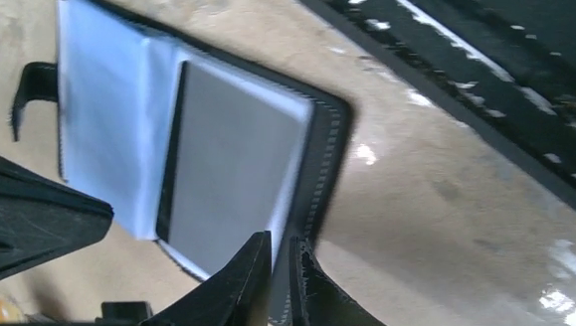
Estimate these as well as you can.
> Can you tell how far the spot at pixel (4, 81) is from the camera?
around 0.263m
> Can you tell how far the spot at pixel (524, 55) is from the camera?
around 0.102m
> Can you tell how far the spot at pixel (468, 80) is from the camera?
around 0.111m
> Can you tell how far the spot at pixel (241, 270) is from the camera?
around 0.106m
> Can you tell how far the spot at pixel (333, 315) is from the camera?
around 0.079m
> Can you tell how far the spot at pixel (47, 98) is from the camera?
around 0.219m
